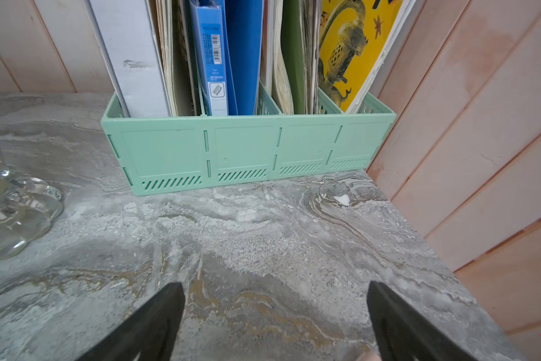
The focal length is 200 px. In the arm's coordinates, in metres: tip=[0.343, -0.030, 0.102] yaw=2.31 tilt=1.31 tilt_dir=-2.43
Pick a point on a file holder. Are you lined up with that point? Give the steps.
File holder: pixel (243, 149)
Going straight down, the gripper lands at: (263, 344)
Offset right in the image ≈ -0.037 m
Offset up in the image ≈ 0.150 m
Image right, in the arm's axes = (cos(yaw), sin(yaw)) = (cos(2.31), sin(2.31)) = (-0.674, 0.739)
Image up, in the arm's axes = (-sin(yaw), cos(yaw)) = (-0.739, -0.674)
Move = offset right · image right + offset up · image up = -0.037 · (-0.674, 0.739) + 0.150 · (-0.739, -0.674) = (-0.086, -0.128) m
New position = tip + move = (0.343, -0.030) + (-0.086, -0.128) = (0.257, -0.158) m
Length of the move = √((-0.086)² + (-0.128)²) = 0.154 m
Lined up (within 0.02 m)? 0.154 ≥ 0.02, so no
